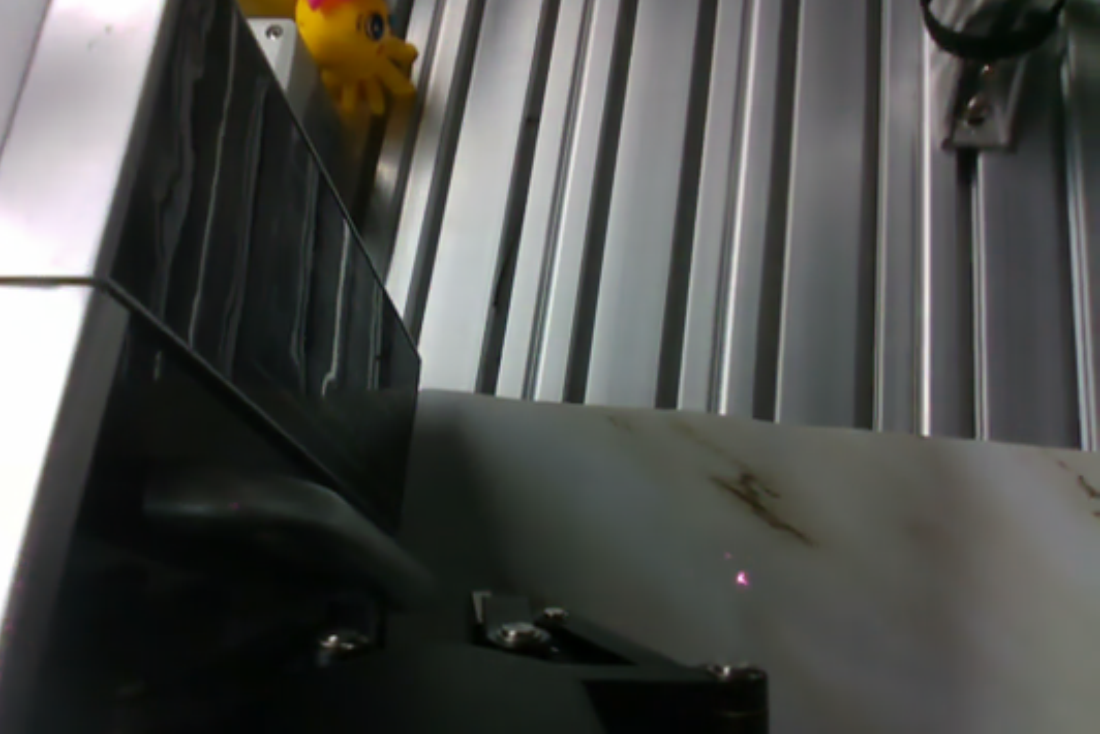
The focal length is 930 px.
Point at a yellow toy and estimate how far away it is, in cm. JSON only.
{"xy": [340, 38], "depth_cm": 44.9}
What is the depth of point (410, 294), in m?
0.448
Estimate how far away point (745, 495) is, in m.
0.383
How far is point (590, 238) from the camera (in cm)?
44.3
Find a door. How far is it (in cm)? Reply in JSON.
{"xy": [263, 344], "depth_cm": 22.7}
